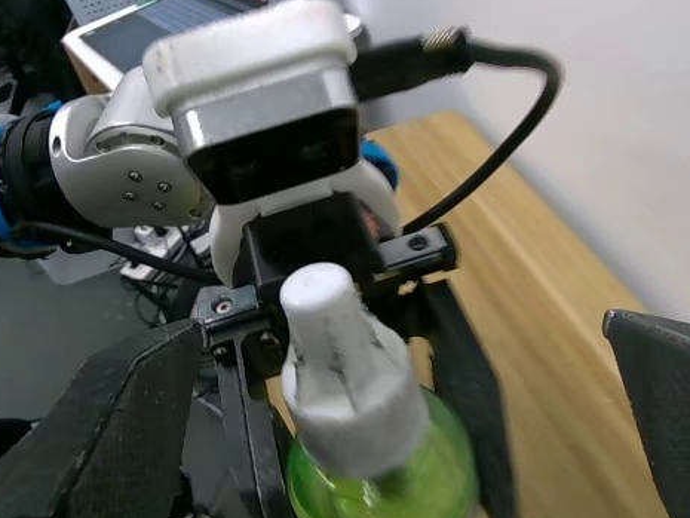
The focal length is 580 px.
Would the spot at pixel (186, 389) be more than 66 mm from the camera in this shot? Return a boolean. Answer: true
More than 570 mm between the camera and the spot at pixel (15, 208)? Return a boolean. Answer: false
For this image, determine the depth of the spot at pixel (94, 61). Give it in millimeters. Roughly is fine. Answer: 966
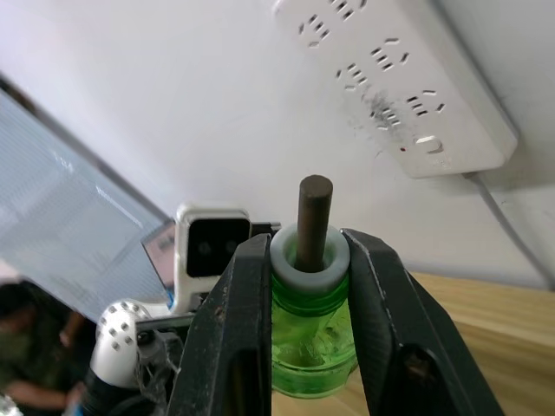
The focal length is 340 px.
Would the spot at pixel (168, 371) be more than 270 mm from the camera in this shot? Return a boolean. Answer: false
More than 100 mm between the camera and the spot at pixel (470, 223)? Return a boolean. Answer: true
For this image, determine the depth of the spot at pixel (272, 54). Give it in millimeters. Roughly is fine. Answer: 323
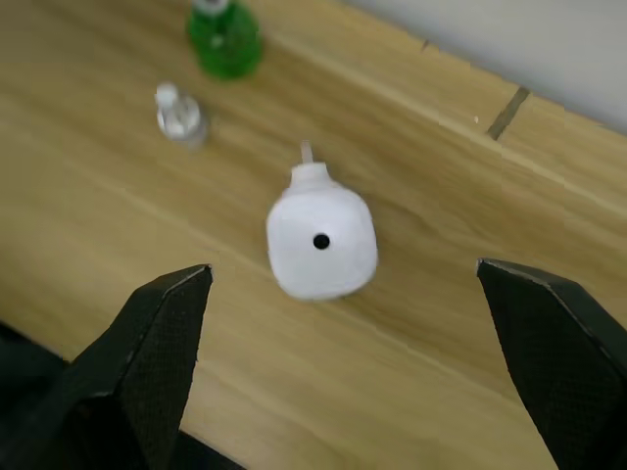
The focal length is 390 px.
Would the spot at pixel (498, 42) be more than 600 mm from the camera in this shot? Return a boolean. Answer: false
More than 430 mm between the camera and the spot at pixel (176, 98)? Return a boolean. Answer: false
For this image, determine the depth of the spot at pixel (168, 82). Give it in millimeters. Roughly is fine. Answer: 247
